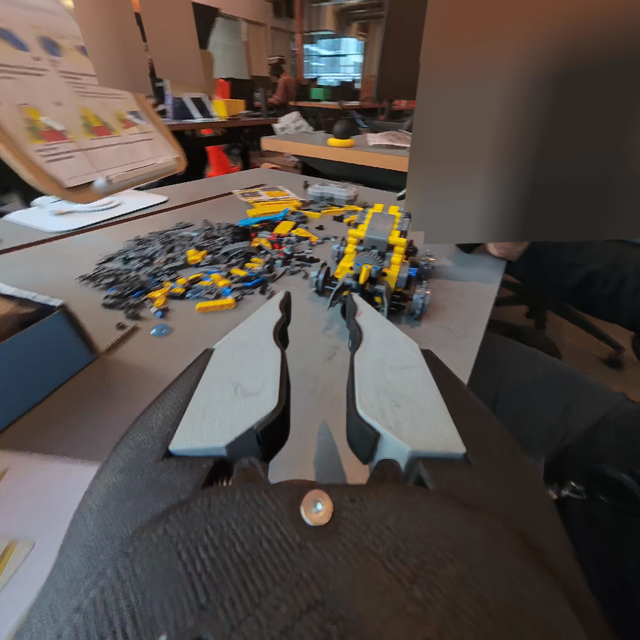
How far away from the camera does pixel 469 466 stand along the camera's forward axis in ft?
0.198

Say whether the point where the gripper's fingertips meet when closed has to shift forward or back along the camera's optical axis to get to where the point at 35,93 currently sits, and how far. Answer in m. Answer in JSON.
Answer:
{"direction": "forward", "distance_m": 0.210}

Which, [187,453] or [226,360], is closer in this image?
[187,453]

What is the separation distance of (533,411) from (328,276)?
281 millimetres

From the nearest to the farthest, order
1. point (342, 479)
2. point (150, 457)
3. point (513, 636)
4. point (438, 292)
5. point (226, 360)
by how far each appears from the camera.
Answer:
point (513, 636) < point (150, 457) < point (226, 360) < point (342, 479) < point (438, 292)

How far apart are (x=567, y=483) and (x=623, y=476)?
0.159 ft

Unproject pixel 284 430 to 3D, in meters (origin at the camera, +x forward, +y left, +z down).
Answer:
(0.075, 0.010, 0.031)

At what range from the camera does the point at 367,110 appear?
11.999ft

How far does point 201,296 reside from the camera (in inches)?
11.96

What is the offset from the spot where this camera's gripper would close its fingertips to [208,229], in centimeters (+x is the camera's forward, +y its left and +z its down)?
(28.7, 18.3, -13.3)

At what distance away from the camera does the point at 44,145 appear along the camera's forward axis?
0.353 metres

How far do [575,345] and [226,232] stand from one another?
158.9cm

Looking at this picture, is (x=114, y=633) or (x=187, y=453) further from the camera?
(x=187, y=453)

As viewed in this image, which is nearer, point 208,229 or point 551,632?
point 551,632

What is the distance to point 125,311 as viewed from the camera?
0.278 meters

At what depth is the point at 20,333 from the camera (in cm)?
17.5

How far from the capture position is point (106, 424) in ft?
0.616

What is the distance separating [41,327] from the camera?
18.6cm

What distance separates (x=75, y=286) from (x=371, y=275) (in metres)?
0.345

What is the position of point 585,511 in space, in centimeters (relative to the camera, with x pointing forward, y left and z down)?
(20.5, -20.2, 14.6)

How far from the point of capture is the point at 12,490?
0.154 meters

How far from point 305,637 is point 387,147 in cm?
87.9

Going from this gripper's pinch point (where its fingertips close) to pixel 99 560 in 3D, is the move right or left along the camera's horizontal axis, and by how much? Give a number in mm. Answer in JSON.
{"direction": "left", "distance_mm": 38}

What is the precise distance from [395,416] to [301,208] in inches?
22.05

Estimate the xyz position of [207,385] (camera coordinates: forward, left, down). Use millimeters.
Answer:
(80, 33, 19)

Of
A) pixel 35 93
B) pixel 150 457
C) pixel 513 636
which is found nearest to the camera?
pixel 513 636

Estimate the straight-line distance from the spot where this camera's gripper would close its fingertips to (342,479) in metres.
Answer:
0.115
